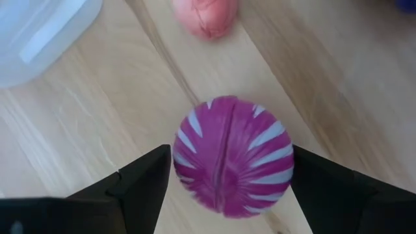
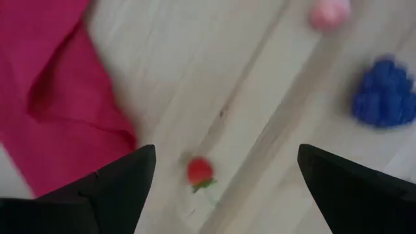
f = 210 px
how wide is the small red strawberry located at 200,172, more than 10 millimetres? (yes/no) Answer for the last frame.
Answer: Yes
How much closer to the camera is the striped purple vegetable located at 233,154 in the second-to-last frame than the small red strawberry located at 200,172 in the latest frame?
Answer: 121 millimetres
